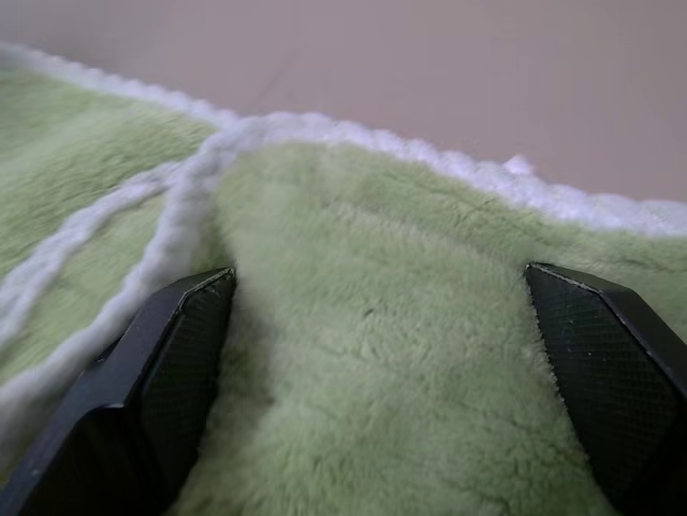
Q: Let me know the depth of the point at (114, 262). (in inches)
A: 3.7 in
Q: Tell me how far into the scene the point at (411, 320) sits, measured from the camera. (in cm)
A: 8.6 cm
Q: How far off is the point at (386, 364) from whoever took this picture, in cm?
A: 8.0 cm
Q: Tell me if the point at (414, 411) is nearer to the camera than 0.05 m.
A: no
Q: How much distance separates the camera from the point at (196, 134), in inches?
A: 4.9 in
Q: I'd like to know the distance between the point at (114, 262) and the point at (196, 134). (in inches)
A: 1.9 in
